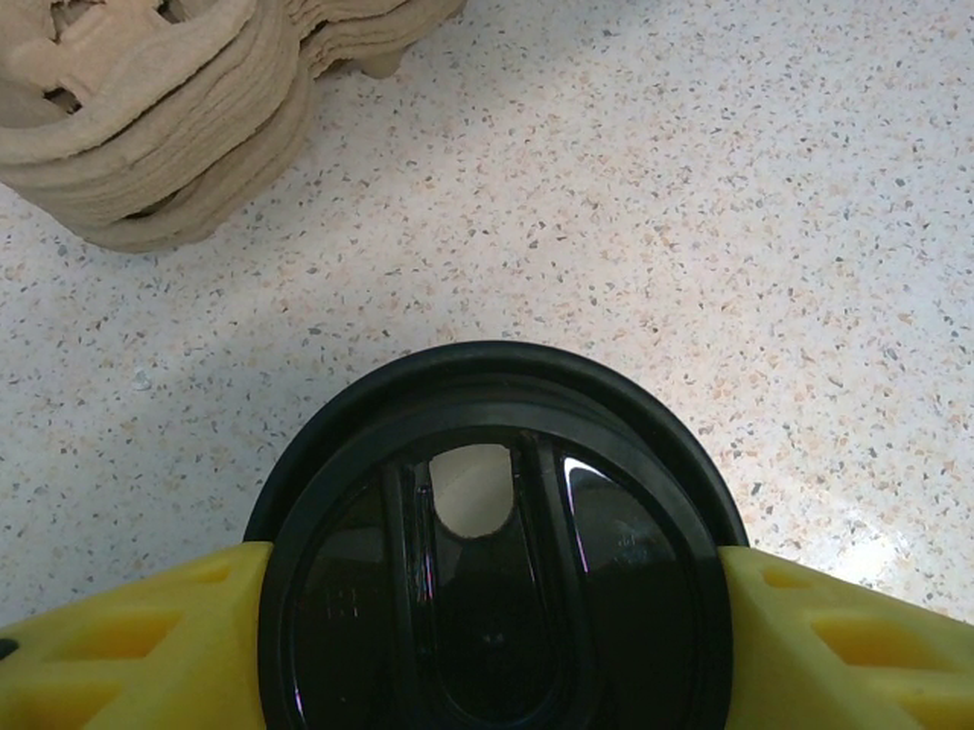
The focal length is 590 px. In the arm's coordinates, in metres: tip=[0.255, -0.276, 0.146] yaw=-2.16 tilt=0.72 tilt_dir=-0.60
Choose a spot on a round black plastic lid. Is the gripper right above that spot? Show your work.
Round black plastic lid: pixel (487, 455)
Where the gripper would land: (494, 581)
Gap right in the image ≈ -0.001 m
Gap up in the image ≈ 0.019 m
Image right, in the arm's axes = (cos(yaw), sin(yaw)) = (cos(-2.16), sin(-2.16)) = (-0.556, -0.831)
Image up, in the arm's axes = (-sin(yaw), cos(yaw)) = (0.831, -0.556)
Move = gap right × image right + gap up × image up = -0.001 × (-0.556, -0.831) + 0.019 × (0.831, -0.556) = (0.016, -0.010) m
New position = tip + move = (0.255, -0.276) + (0.016, -0.010) = (0.271, -0.286) m
Distance to move = √(0.016² + (-0.010)²) = 0.019 m
Lined up (within 0.02 m)? 0.019 < 0.02, so yes
